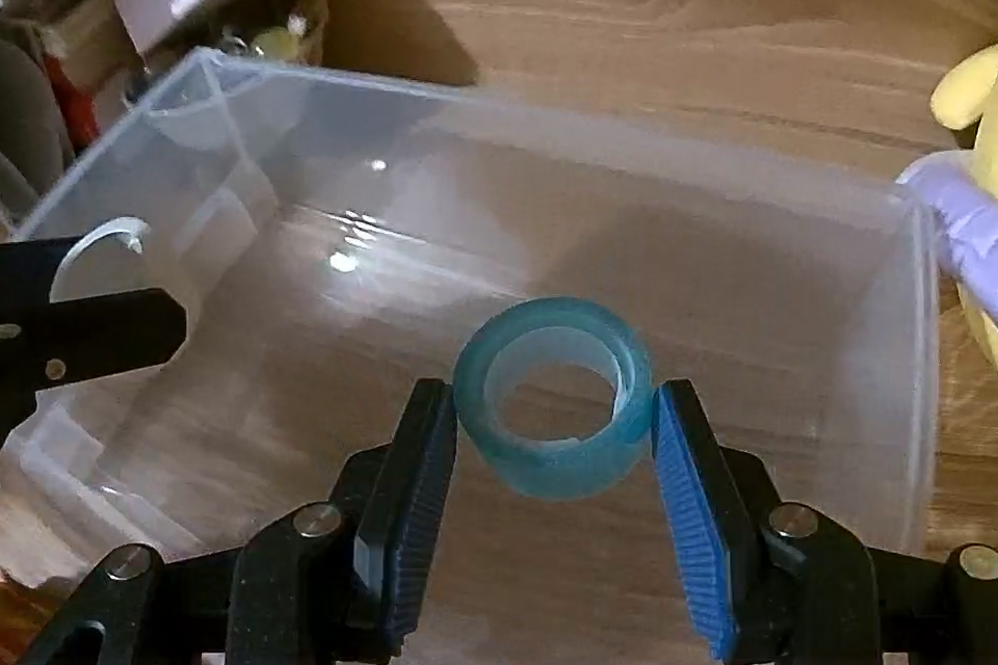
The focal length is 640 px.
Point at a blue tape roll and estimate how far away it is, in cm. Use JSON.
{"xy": [539, 333], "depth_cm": 12.9}
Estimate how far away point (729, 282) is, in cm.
20.6
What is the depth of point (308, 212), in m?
0.26
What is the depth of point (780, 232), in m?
0.18
